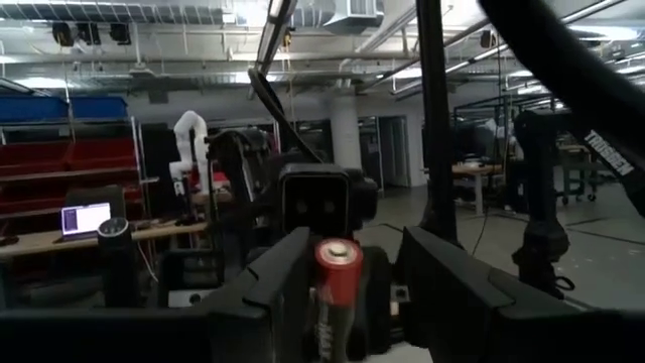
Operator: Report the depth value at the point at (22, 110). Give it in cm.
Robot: about 308.1 cm
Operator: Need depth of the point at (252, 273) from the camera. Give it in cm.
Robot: about 7.1 cm
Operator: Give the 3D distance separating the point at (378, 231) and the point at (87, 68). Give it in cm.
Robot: about 433.0 cm
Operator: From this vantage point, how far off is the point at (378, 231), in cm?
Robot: about 435.2 cm
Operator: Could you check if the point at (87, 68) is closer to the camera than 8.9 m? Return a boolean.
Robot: true
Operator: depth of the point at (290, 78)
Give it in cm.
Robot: about 548.6 cm
